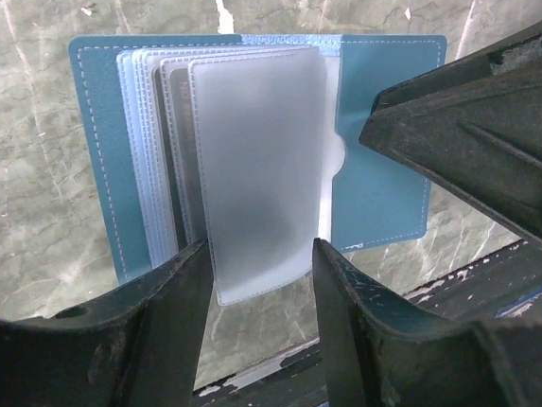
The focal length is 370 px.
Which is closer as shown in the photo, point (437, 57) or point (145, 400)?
point (145, 400)

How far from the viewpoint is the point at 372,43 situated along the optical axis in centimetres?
16.0

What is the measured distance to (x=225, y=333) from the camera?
0.634 feet

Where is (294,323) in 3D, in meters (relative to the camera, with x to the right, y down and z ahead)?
(0.013, 0.068, 0.209)

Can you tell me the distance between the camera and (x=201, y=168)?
0.471 feet

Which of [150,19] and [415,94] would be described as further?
[415,94]

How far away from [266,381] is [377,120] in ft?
0.537

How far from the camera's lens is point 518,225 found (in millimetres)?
125

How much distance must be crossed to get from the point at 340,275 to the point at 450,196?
14.0 centimetres

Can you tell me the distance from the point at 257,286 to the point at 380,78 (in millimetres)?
112

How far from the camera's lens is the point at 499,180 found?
127 mm

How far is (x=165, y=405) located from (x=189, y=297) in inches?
1.24

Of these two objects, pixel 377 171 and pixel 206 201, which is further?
pixel 377 171

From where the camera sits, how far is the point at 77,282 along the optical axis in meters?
0.153

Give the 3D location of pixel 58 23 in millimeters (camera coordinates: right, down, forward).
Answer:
(-68, -58, 118)

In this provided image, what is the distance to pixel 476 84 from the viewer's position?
4.65 inches

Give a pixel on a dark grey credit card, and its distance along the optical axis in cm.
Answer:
[177,152], 14.5 cm

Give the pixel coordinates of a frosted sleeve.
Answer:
[255,162]

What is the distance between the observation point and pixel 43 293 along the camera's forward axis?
0.490 feet
